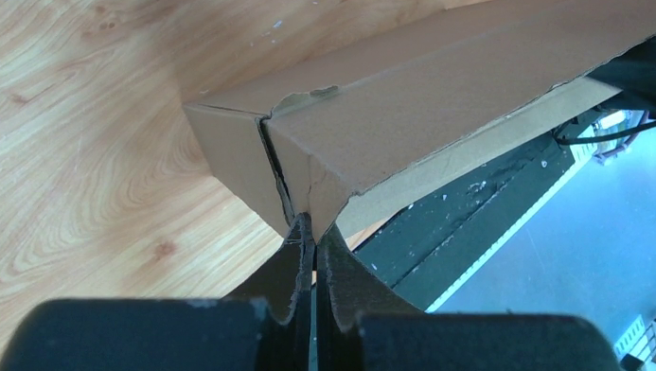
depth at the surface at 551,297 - 56 cm
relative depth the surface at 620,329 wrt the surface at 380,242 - 26 cm
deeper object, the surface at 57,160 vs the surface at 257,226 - the surface at 257,226
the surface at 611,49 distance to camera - 15 cm
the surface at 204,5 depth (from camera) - 29 cm
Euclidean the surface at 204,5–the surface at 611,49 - 26 cm
